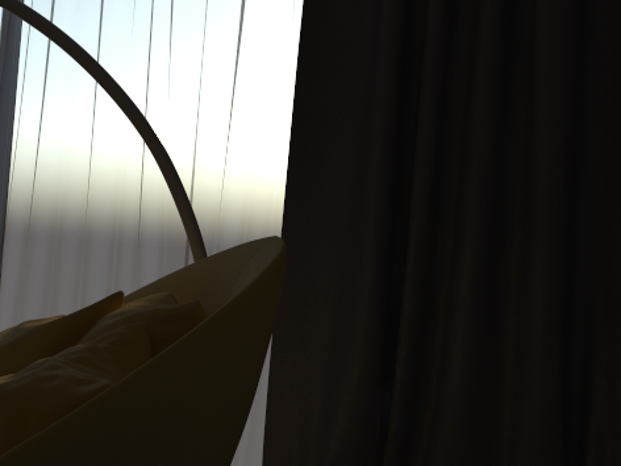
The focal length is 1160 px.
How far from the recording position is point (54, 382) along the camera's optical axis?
2.19 m

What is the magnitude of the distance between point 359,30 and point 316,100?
303 mm

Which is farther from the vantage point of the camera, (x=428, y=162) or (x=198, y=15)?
(x=198, y=15)

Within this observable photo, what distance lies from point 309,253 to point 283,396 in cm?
53

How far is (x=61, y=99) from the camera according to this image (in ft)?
16.7

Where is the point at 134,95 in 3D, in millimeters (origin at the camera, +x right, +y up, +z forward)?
(-723, 573, 4938)

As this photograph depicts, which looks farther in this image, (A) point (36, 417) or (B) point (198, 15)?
(B) point (198, 15)

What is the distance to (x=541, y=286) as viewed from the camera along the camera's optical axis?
3.94 meters

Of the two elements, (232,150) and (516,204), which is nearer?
(516,204)

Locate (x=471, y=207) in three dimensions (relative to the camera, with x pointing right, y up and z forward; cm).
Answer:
(57, 9, 405)

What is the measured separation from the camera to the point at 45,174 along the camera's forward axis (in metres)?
5.05

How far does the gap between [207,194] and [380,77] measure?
1036 mm

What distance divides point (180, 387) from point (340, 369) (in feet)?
6.74

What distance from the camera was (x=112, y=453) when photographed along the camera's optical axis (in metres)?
2.07

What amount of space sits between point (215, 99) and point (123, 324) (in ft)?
7.64

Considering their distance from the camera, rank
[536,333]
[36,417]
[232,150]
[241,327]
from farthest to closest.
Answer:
[232,150] → [536,333] → [241,327] → [36,417]

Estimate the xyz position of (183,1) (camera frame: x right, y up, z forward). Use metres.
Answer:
(-0.52, 0.96, 4.90)

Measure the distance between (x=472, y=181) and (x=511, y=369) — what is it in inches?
27.1

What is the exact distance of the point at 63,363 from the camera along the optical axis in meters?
2.32

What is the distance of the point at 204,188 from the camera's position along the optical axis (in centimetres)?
482

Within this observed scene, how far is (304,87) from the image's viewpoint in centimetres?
428

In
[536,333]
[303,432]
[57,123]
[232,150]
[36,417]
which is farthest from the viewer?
[57,123]

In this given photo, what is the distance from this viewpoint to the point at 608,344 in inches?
156
